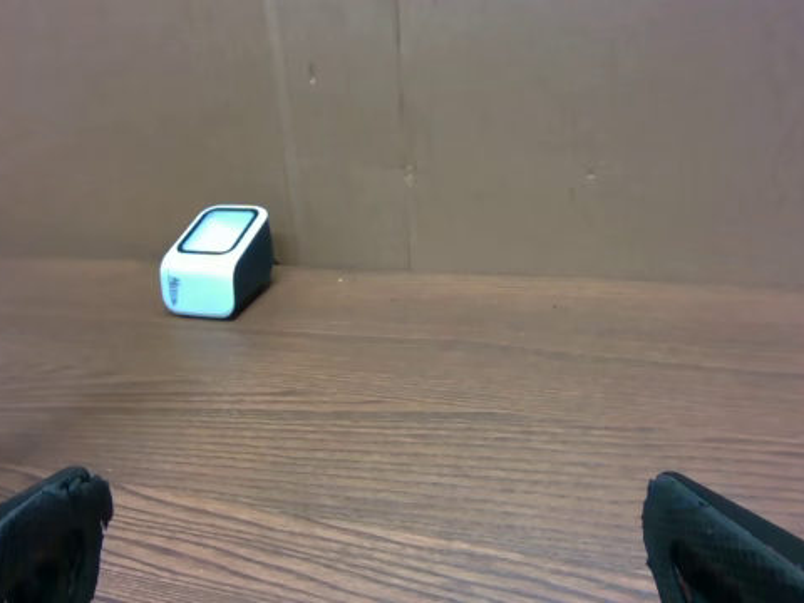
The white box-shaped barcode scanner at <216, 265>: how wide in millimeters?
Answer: 121
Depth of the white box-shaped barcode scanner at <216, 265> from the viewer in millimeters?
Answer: 552
